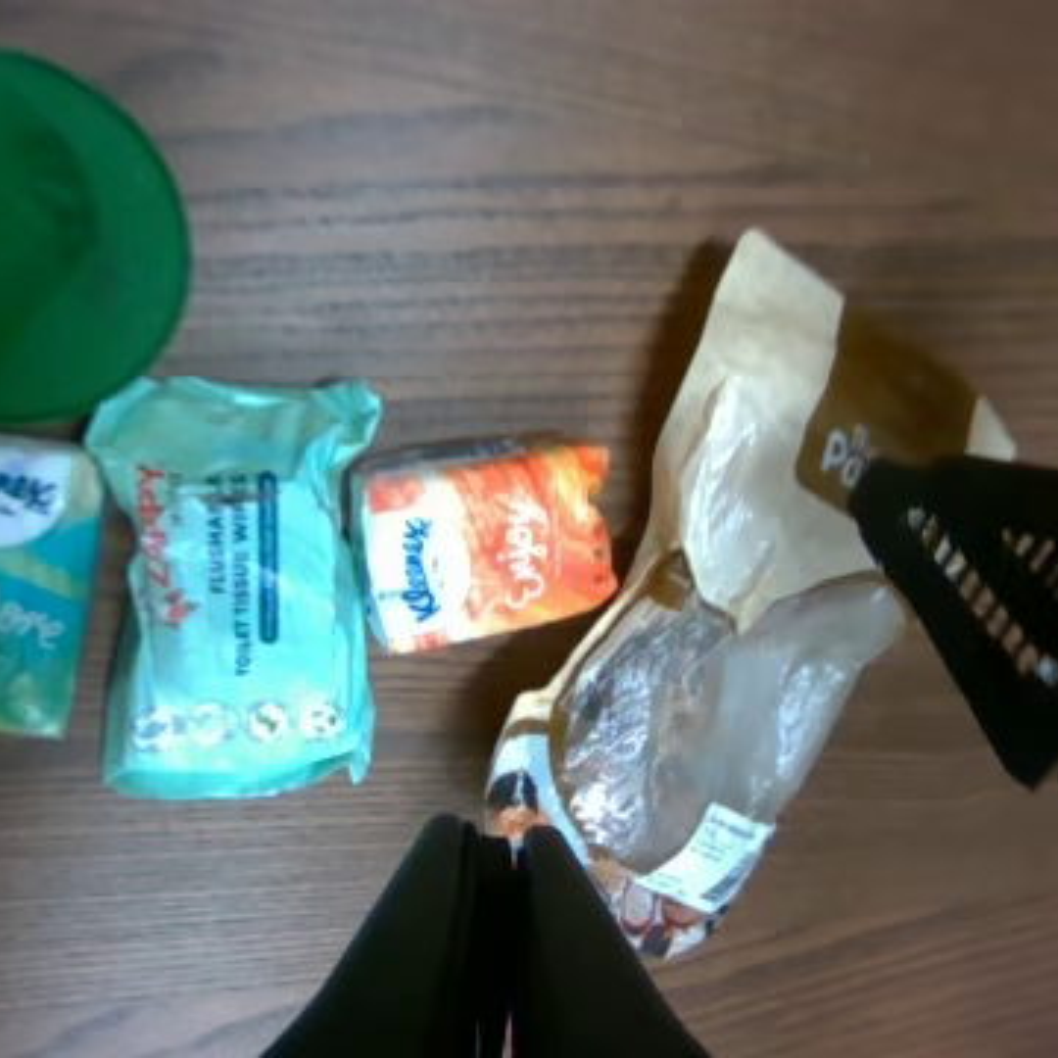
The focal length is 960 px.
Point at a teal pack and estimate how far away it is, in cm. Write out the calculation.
Location: (242, 715)
Endpoints: (233, 386), (233, 794)
Size in the image = 794 - 386 = 408 px
Actual size ≈ 11.6 cm
Distance from the camera = focal length · actual size / size in the image = 960 · 11.6 / 408 = 27.3 cm
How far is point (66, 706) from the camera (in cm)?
24.4
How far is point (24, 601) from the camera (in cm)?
23.2
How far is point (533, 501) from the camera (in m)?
0.273
